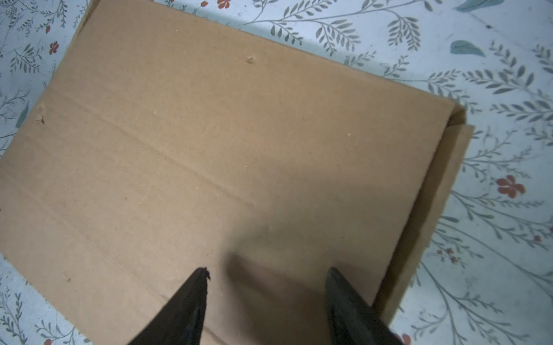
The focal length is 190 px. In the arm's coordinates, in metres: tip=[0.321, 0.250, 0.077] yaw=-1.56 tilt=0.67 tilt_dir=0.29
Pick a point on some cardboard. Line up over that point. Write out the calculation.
Cardboard: at (239, 149)
Where the gripper would land: (268, 272)
Error right in the picture ≈ -0.017 m
Error up in the picture ≈ 0.063 m
Picture right, in the arm's axes = (cos(yaw), sin(yaw)) = (cos(-1.56), sin(-1.56)) = (0.011, -1.000)
Picture up, in the arm's axes = (-sin(yaw), cos(yaw)) = (1.000, 0.011)
Move = error right · picture right + error up · picture up = -0.017 · (0.011, -1.000) + 0.063 · (1.000, 0.011) = (0.063, 0.018) m
Target = tip + move = (0.321, 0.250) + (0.063, 0.018) = (0.384, 0.268) m
Length of the move = √(0.063² + 0.018²) = 0.066 m
Lined up to begin with (within 0.02 m)? 0.066 ≥ 0.02, so no
